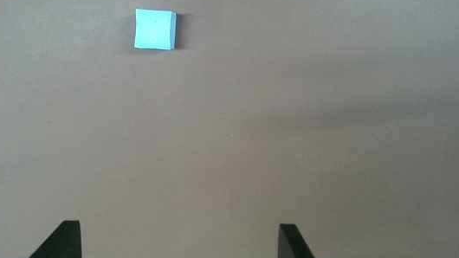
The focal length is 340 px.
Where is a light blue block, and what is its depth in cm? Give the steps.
Pixel: (155, 34)
Edge pixels: (136, 28), (175, 30)
Size in the image = √((175 - 136)² + (30 - 28)²) = 39 px
Actual size ≈ 6.2 cm
Distance = focal length · actual size / size in the image = 340 · 6.2 / 39 = 54.1 cm
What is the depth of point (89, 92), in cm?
62.5
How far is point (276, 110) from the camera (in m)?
0.62
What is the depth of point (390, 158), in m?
0.63
